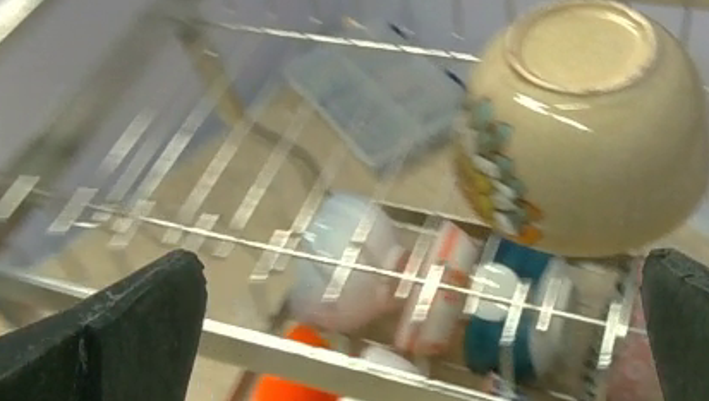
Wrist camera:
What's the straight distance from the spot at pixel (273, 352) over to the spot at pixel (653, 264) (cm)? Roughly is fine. 16 centimeters
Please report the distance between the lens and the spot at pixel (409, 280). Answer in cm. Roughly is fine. 56 centimeters
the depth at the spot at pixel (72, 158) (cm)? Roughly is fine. 38 centimeters
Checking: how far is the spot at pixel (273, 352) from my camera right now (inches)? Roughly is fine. 11 inches
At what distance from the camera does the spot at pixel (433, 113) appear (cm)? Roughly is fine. 80 centimeters
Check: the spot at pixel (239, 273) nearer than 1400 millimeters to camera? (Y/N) Y
